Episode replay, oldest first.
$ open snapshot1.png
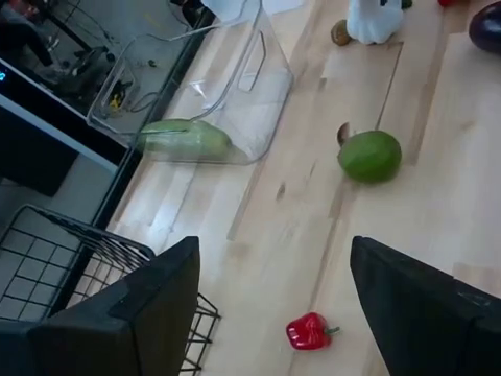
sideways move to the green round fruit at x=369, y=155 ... Right 4in
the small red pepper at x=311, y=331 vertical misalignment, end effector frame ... Down 5in
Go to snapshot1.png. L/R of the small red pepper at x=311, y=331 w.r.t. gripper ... Right
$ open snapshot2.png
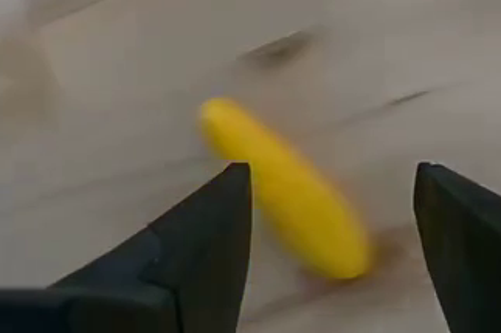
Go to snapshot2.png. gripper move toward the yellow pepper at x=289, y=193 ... Left 0in / down 1in / forward 1in
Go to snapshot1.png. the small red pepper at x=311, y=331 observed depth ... 10in
